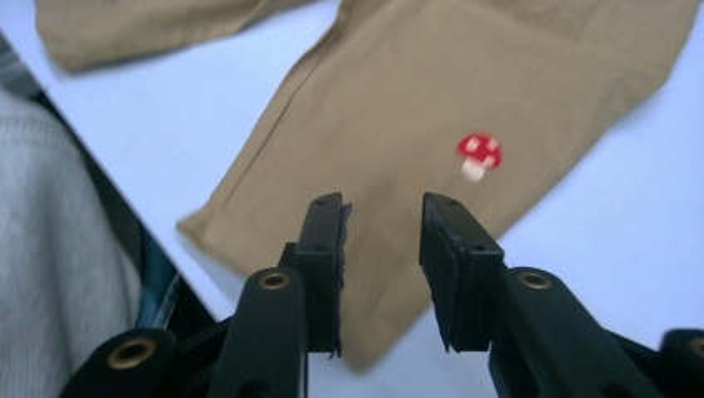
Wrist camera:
Q: Give me the depth of the red mushroom @ (479, 155). I need it in cm.
A: 19.9 cm
Q: How much is the distance from the spot at (598, 234) to the red mushroom @ (479, 155), in cm?
A: 7.1 cm
Q: the camera and the spot at (394, 296) more than 9.5 cm apart?
A: yes
Q: Depth check: which is nearer the camera, the spot at (598, 297) or the spot at (93, 108)?
A: the spot at (598, 297)
Q: From the spot at (201, 35), how far is the spot at (394, 296), in cm?
A: 20.2 cm
